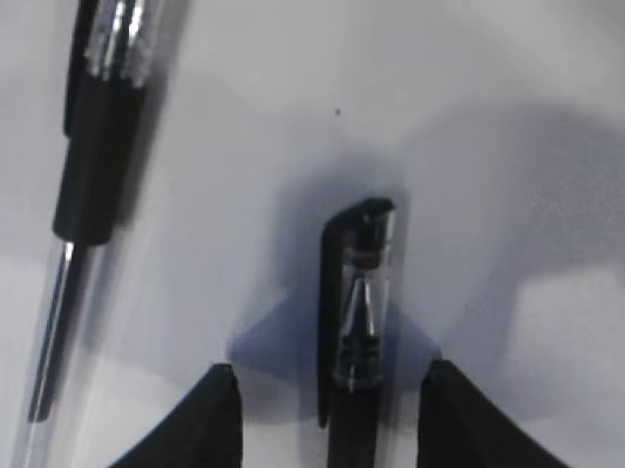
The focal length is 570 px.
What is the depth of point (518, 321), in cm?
11.4
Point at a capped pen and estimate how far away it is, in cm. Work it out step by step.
Position in the image: (357, 352)
Opposite edges: (317, 377), (381, 382)
Size in the image = sqrt((381 - 317)^2 + (382 - 377)^2) = 64 px
Real size: about 1.3 cm
Depth = focal length * real size / size in the image = 570 * 1.3 / 64 = 11.6 cm
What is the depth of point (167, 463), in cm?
8.1
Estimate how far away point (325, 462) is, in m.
0.130
